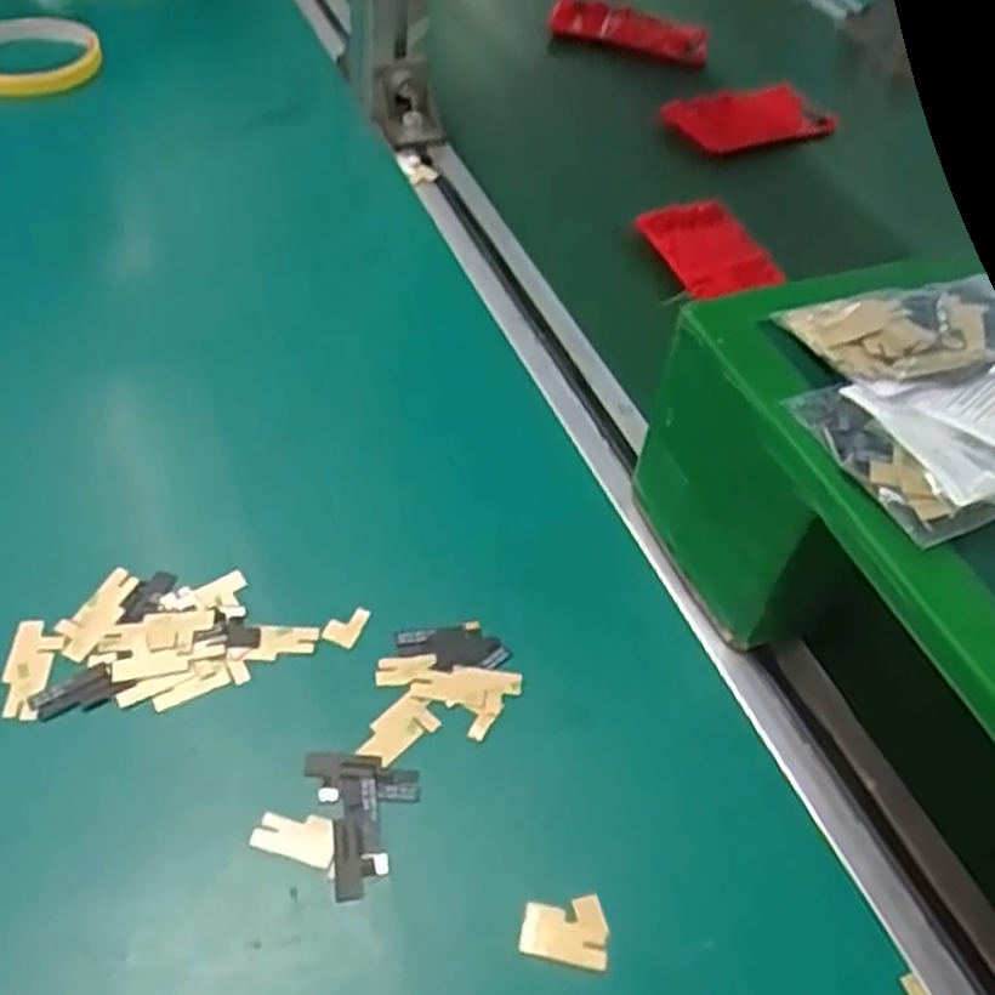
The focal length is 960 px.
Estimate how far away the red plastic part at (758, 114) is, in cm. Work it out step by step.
Edges: (659, 111), (837, 123)
True size ≈ 12.3 cm
Size in the image = √((837 - 659)² + (123 - 111)²) = 178 px
Depth = focal length × true size / size in the image = 960 × 12.3 / 178 = 66.3 cm
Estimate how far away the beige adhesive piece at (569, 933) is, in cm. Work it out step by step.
Edges: (519, 933), (610, 933)
True size ≈ 2.9 cm
Size in the image = 610 - 519 = 91 px
Depth = focal length × true size / size in the image = 960 × 2.9 / 91 = 30.6 cm
